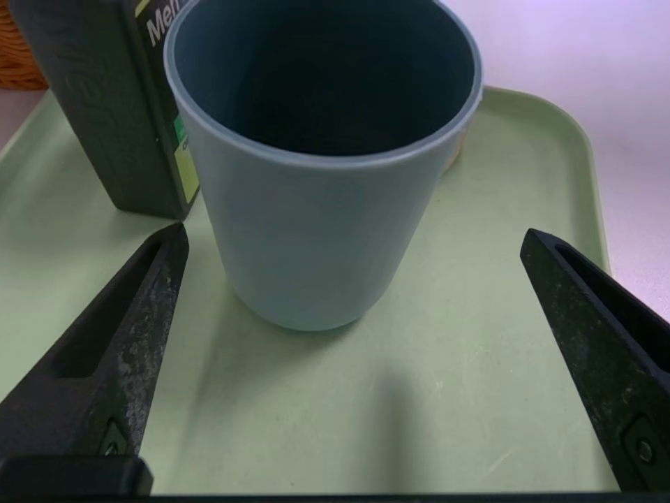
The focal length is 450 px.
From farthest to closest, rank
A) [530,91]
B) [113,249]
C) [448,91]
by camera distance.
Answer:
[530,91] > [113,249] > [448,91]

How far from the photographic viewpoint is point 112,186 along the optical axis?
178 mm

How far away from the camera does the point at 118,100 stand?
0.136 m

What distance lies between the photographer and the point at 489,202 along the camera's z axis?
0.216 m

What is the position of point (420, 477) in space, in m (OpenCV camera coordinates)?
(0.029, 0.077, 0.153)

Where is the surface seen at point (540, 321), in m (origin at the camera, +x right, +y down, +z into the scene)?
(0.084, 0.029, 0.187)

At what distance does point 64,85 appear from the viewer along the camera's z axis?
0.440 feet

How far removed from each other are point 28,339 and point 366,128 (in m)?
0.146

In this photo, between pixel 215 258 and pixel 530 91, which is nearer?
pixel 215 258

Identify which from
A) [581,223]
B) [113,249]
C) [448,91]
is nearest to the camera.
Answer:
[448,91]

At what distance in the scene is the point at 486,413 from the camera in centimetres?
16.6

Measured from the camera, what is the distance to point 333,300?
0.144 meters

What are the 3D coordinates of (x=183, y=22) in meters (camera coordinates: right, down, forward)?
(-0.034, -0.051, 0.100)

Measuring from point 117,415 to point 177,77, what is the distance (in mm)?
66

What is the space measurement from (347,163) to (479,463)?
0.126 m

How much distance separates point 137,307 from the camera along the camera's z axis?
86 mm

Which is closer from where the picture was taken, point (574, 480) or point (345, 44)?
point (345, 44)

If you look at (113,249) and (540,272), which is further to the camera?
(113,249)

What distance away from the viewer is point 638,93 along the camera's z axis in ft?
0.887

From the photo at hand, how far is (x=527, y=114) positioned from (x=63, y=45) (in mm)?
219

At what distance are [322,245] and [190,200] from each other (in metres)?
0.107

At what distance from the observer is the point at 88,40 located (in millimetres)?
119

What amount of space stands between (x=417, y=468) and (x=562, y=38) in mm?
280
